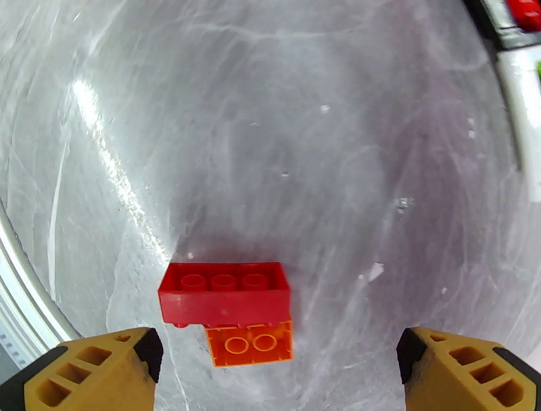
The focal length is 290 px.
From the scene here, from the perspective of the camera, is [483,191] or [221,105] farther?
[483,191]

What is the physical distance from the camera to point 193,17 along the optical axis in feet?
0.393

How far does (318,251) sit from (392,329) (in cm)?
9.6

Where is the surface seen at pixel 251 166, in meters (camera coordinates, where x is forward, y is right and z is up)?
(0.144, -0.013, 0.020)

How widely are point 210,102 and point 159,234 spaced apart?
75mm

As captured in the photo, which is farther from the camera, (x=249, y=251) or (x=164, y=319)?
(x=249, y=251)

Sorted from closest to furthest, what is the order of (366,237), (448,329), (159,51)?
(159,51) → (366,237) → (448,329)

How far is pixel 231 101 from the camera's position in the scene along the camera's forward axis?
0.134 metres

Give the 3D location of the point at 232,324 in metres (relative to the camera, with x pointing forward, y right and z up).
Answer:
(0.128, -0.022, -0.057)

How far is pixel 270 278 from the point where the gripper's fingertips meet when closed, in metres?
0.057

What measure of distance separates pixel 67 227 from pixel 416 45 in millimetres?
243

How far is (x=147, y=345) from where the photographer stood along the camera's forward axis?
80 millimetres

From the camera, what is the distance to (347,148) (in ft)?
0.491

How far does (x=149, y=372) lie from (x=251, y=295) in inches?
2.37

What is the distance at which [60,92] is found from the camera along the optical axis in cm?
11.5

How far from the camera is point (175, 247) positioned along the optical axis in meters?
0.147

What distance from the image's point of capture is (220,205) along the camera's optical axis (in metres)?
0.146

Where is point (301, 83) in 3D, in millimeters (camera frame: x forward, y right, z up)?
(138, 12, 64)

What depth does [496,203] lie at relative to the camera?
180 mm

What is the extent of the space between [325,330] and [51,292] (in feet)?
0.638

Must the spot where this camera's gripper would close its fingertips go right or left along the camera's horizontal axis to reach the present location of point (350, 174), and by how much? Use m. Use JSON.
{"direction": "right", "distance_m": 0.038}

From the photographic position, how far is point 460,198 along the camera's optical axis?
0.171 m

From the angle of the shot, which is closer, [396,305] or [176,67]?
[176,67]

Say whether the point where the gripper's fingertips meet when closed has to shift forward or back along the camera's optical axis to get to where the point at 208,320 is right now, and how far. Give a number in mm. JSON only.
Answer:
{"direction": "forward", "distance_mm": 36}

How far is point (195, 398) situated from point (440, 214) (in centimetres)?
22.8

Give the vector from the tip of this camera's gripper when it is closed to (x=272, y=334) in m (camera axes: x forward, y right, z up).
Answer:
(0.056, -0.005, -0.022)

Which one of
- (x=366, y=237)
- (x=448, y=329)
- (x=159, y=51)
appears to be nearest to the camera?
(x=159, y=51)
